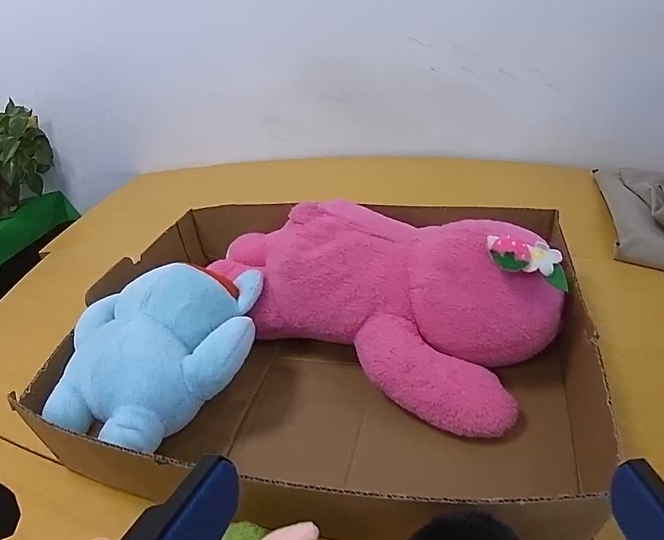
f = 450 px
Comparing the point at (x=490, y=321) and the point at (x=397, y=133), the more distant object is the point at (x=397, y=133).
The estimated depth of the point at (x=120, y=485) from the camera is twelve inches.
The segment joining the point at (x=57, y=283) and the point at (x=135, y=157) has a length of twenty-one inches.
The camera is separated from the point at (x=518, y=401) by thirteen inches.
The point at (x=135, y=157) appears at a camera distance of forty-three inches.
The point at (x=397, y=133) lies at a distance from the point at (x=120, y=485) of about thirty-two inches.
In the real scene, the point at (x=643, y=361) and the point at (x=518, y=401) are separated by six inches, point to point.
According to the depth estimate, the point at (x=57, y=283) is twenty-six inches from the camera.
